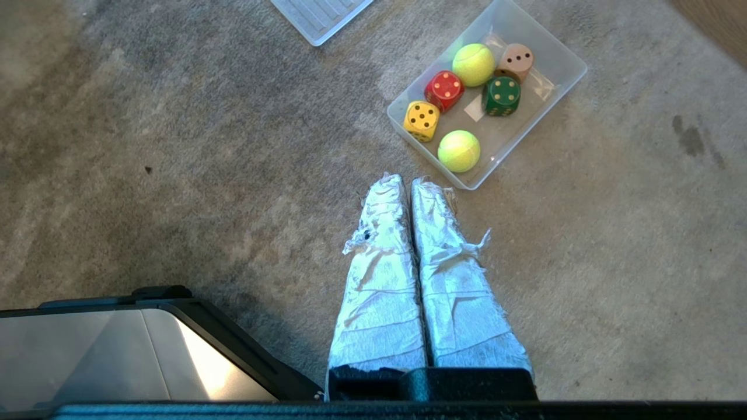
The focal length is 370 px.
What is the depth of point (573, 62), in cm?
56.4
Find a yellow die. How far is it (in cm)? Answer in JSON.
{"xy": [422, 120], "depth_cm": 57.9}
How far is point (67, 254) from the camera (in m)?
0.63
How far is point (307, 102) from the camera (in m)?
0.64
